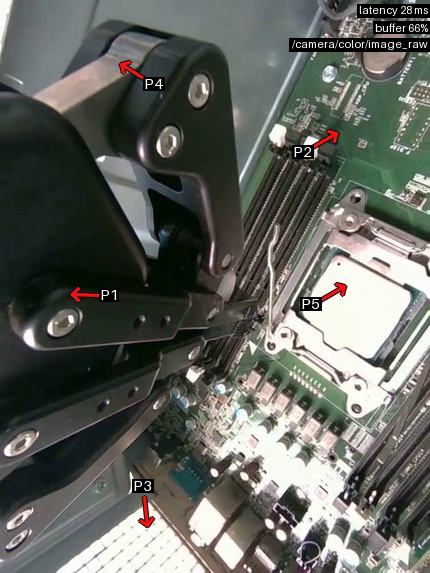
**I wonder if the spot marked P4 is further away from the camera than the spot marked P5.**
No.

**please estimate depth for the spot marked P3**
0.202 metres.

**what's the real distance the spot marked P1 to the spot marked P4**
0.047 metres.

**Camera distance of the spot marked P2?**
0.188 metres.

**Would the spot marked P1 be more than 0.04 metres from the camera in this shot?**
Yes.

